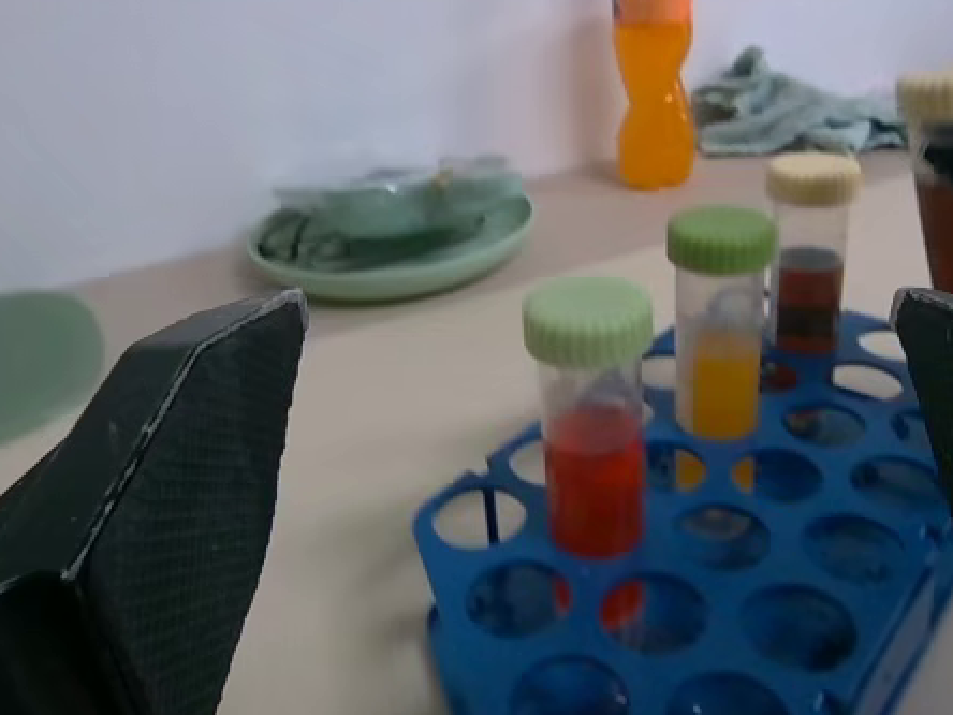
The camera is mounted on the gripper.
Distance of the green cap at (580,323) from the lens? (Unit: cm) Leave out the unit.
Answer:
21.1
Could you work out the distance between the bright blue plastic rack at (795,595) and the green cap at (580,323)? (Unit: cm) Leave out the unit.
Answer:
9.4
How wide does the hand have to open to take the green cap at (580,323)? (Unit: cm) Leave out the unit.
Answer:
3.3
